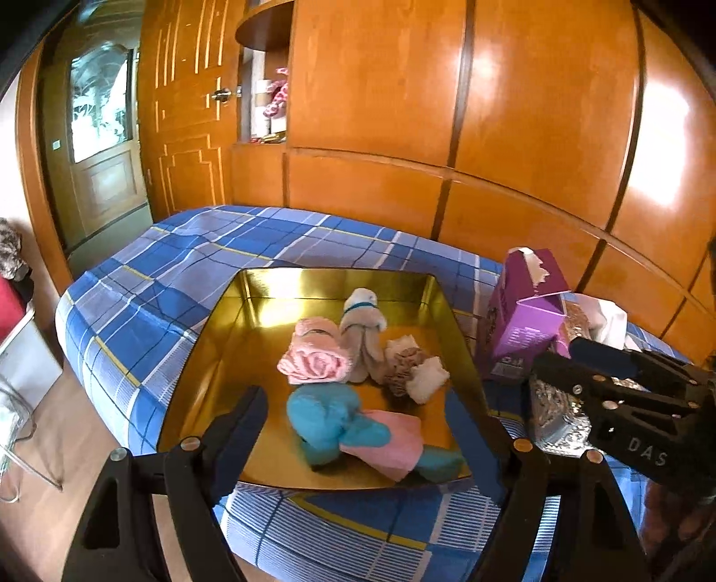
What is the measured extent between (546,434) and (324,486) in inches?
8.43

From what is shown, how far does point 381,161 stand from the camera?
52.3 cm

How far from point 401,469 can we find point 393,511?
0.161 feet

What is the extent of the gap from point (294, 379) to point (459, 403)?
0.479 ft

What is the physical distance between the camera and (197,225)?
575mm

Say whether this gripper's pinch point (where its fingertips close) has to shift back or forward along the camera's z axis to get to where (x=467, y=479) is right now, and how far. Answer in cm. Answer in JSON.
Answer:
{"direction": "forward", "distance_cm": 3.1}

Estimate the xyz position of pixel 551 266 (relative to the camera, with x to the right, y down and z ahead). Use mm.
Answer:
(208, -49, 234)

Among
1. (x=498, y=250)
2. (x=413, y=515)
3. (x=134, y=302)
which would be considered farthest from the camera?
(x=498, y=250)

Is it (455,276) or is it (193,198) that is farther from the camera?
(193,198)

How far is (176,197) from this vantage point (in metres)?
1.290

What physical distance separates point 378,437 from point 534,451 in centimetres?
12.8

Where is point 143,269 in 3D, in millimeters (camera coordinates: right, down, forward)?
(-427, -86, 429)

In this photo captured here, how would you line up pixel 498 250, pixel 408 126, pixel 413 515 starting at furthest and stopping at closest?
pixel 498 250 → pixel 408 126 → pixel 413 515

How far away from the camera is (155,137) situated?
3.470 ft

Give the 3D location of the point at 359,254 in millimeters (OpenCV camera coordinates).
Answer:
(7, -106, 496)

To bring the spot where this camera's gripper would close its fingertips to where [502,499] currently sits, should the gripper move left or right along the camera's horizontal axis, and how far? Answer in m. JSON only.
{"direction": "right", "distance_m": 0.042}

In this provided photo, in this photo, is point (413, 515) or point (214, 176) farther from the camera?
point (214, 176)

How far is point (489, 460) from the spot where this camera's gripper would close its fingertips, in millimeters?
75

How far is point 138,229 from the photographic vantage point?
212.9 centimetres

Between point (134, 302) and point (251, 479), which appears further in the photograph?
point (134, 302)

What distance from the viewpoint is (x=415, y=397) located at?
0.251 m

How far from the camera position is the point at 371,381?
0.955 ft

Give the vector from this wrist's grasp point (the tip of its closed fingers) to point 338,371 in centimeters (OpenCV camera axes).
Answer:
(-1.4, 1.4, 9.0)

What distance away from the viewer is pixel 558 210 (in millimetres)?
425

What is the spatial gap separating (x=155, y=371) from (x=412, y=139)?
1.941 feet

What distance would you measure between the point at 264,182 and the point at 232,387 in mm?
592

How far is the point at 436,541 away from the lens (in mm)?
160
